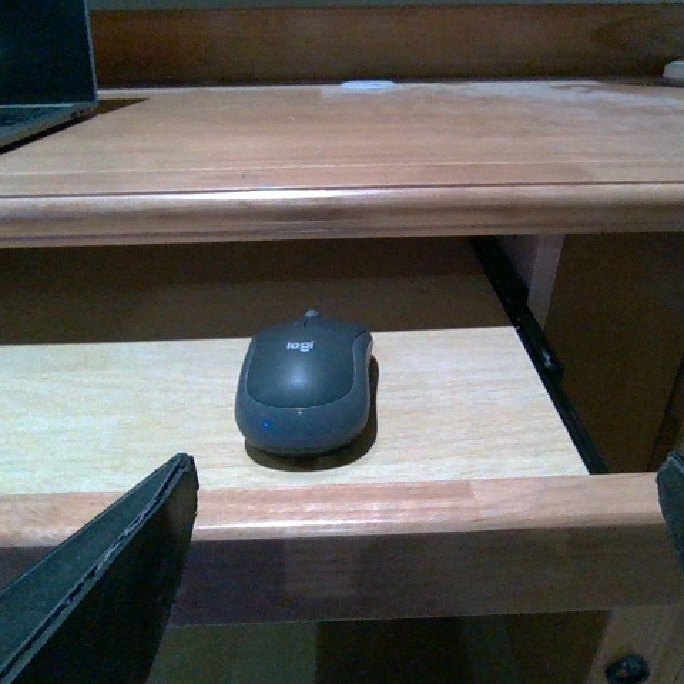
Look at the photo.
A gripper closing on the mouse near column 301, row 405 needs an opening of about 0.054 metres.
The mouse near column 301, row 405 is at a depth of 0.223 metres.
